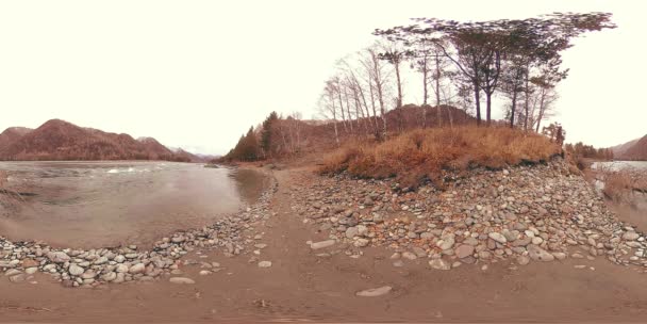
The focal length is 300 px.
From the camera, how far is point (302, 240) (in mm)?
8758

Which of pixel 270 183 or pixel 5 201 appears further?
pixel 270 183

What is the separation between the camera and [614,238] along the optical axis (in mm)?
8094

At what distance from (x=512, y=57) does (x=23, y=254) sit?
2246cm

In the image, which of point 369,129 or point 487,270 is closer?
point 487,270

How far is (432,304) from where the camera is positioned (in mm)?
5590

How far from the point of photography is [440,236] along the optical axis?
26.8 ft

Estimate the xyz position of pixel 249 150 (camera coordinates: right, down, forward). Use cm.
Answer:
(-1237, -187, 5012)

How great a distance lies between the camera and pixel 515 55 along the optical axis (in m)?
17.7

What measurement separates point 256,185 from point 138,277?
1163 centimetres

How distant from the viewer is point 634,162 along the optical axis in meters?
38.4

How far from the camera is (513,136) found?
1310cm

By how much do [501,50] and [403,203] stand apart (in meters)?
11.7

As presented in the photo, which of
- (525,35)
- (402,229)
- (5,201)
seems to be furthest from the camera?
(525,35)

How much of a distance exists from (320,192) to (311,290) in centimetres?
660

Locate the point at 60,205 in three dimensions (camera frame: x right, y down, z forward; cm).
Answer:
(-992, 162, 1130)

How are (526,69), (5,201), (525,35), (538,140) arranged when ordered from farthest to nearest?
1. (526,69)
2. (525,35)
3. (538,140)
4. (5,201)

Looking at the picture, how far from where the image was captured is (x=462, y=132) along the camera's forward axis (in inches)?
537

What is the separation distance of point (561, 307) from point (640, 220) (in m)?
7.25

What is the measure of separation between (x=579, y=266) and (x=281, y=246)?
7187 mm

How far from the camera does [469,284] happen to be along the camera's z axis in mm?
6297

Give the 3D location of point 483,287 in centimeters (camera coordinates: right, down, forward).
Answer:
(329, 257, 616)

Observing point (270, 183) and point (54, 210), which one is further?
point (270, 183)
